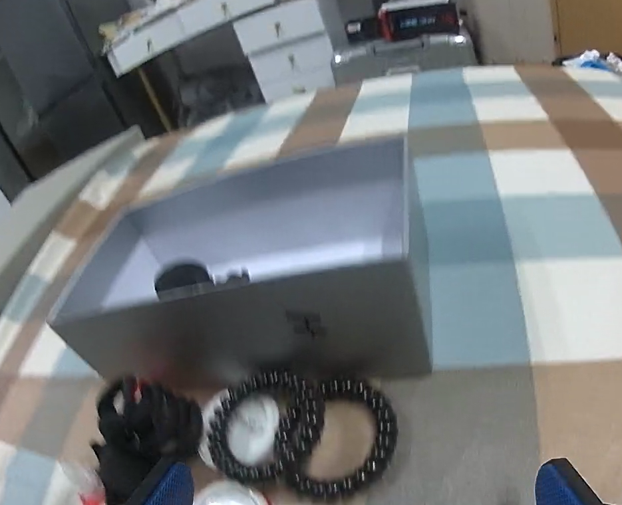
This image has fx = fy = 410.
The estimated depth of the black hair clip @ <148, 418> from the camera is 146 mm.
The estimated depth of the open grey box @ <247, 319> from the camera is 151 mm.
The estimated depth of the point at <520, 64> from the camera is 1272 mm.
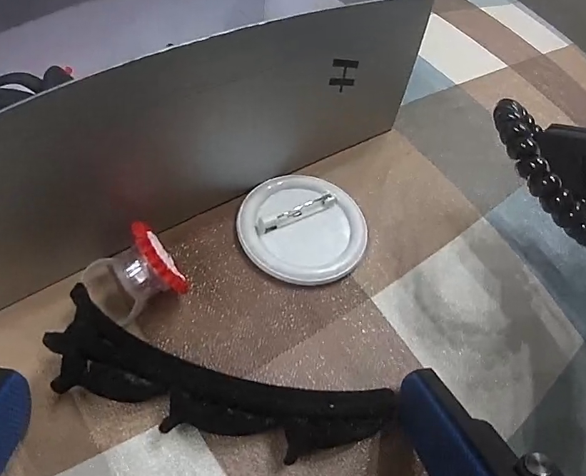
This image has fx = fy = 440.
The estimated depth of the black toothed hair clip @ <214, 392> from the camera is 99 mm.
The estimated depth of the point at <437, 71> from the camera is 218 mm.
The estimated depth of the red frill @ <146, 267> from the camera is 109 mm.
